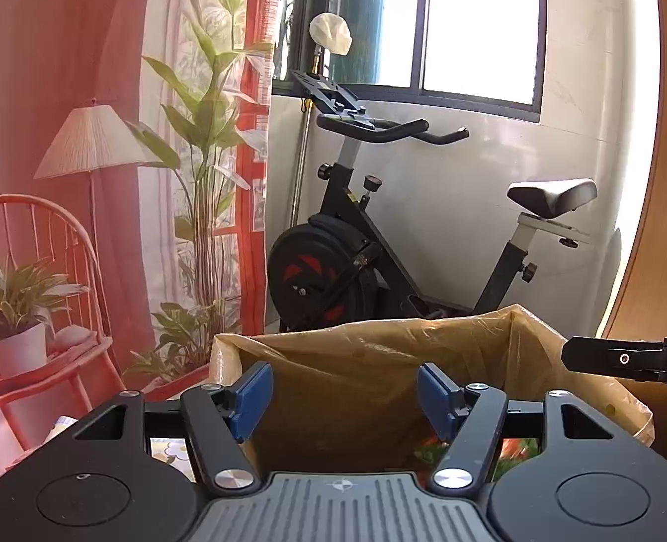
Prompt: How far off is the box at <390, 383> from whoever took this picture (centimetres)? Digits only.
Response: 32

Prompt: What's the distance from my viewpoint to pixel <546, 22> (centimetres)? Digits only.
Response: 86

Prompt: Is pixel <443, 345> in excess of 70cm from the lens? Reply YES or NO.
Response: NO

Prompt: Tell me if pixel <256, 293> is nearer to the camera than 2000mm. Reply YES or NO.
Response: YES

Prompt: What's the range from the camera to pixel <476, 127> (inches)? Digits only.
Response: 43

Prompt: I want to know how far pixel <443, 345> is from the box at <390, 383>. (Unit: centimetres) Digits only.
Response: 6

